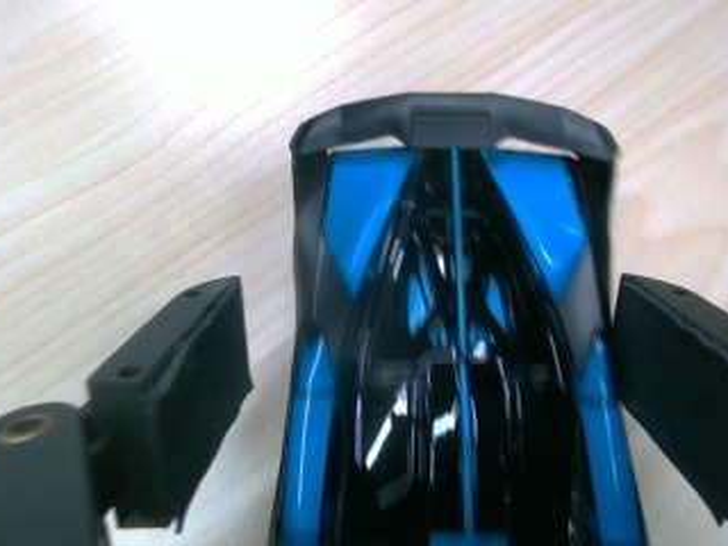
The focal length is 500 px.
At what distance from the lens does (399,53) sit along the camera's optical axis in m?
0.161

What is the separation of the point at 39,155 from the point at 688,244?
188 millimetres

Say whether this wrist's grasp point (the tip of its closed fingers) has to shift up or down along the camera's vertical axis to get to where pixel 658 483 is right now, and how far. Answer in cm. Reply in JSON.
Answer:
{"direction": "down", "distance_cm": 4.0}

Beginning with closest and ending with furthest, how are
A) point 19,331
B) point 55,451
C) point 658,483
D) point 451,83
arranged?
1. point 55,451
2. point 658,483
3. point 19,331
4. point 451,83

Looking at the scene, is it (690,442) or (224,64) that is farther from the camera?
(224,64)

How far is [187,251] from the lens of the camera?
135 mm

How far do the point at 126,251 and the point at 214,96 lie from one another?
0.056 m

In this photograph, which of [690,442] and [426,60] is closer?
[690,442]

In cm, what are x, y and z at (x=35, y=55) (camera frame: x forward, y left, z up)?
(16.6, 10.9, 7.2)

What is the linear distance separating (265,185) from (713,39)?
154 millimetres

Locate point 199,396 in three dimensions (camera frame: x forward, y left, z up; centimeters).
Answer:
(7.6, 2.5, -1.9)

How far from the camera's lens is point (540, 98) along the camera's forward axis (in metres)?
0.151

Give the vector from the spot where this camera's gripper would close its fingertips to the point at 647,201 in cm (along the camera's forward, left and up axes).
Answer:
(2.2, -6.6, 2.8)

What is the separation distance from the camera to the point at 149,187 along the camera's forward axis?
14.4 centimetres

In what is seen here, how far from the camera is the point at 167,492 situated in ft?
0.217

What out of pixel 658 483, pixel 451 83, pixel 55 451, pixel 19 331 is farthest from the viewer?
pixel 451 83

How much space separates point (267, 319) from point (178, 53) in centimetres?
9.9

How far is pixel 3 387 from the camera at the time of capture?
12.3 cm

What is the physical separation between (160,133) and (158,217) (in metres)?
0.030

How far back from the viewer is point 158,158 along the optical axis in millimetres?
148

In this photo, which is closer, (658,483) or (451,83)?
(658,483)

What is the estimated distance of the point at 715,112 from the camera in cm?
14.7

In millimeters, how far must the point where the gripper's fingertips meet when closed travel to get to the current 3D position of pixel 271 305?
40

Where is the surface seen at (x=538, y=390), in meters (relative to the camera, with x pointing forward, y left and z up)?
(0.078, -0.028, -0.019)

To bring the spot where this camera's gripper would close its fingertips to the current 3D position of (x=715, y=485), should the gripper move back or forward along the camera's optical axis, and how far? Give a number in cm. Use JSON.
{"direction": "back", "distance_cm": 4.7}

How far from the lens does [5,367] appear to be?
0.125 m
